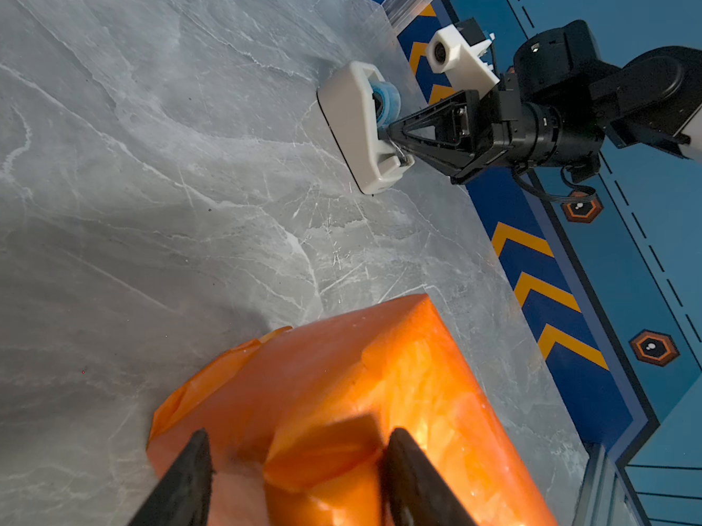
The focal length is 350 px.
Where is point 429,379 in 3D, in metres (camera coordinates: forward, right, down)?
(0.117, 0.023, 0.034)

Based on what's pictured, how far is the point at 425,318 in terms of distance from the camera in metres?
0.131

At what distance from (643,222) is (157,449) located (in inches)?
24.01

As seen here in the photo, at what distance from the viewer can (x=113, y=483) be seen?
150mm

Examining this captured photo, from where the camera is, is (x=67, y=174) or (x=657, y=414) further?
(x=657, y=414)

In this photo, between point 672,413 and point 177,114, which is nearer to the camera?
point 177,114

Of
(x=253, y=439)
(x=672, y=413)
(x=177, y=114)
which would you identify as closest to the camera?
(x=253, y=439)

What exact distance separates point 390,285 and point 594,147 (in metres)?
0.238

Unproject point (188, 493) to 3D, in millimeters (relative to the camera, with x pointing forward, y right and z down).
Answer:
(72, -35, 46)

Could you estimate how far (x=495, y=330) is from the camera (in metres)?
0.474

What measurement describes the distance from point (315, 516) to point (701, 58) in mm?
409

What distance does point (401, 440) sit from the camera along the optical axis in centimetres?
9.1

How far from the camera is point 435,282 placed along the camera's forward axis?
1.350 feet

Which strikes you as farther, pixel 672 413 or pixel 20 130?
pixel 672 413

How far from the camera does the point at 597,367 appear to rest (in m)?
0.583

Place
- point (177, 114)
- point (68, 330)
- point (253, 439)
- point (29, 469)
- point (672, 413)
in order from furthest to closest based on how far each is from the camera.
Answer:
point (672, 413) > point (177, 114) > point (68, 330) > point (29, 469) > point (253, 439)

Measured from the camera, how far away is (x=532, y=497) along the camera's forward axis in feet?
0.415

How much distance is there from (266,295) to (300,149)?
0.141 metres

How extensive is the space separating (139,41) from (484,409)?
29.2 centimetres

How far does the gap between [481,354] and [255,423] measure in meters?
0.378

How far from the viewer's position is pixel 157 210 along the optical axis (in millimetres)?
202

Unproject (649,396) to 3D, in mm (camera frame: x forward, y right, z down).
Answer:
(558, 402, 170)

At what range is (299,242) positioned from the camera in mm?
280
